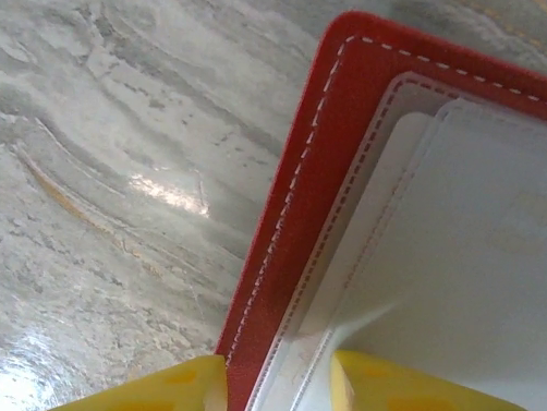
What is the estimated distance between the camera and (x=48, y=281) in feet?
0.358

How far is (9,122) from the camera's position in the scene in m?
0.092

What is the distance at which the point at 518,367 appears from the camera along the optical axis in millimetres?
84

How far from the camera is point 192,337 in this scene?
10.7 cm

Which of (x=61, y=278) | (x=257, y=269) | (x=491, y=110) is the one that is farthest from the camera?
(x=61, y=278)

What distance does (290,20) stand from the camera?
0.073 meters

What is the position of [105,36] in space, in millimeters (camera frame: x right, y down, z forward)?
(-32, -32, 80)

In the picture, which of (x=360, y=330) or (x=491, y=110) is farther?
(x=360, y=330)

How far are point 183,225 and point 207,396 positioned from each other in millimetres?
37

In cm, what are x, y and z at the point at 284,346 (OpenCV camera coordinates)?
(0.3, 3.1, 9.3)

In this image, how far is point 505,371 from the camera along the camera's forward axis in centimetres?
8.5

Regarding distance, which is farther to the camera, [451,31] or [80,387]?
[80,387]

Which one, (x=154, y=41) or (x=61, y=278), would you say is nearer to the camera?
(x=154, y=41)

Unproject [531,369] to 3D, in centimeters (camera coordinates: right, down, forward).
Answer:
(5.2, 3.3, 8.4)

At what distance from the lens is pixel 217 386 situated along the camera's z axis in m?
0.082

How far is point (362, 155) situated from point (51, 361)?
108 mm

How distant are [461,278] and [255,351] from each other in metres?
0.047

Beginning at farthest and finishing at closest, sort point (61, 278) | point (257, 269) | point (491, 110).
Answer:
point (61, 278) → point (257, 269) → point (491, 110)

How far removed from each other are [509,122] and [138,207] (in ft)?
0.242

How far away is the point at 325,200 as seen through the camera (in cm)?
7.8

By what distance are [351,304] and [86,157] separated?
2.52 inches

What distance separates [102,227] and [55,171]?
1.6 centimetres

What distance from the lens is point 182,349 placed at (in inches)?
4.33
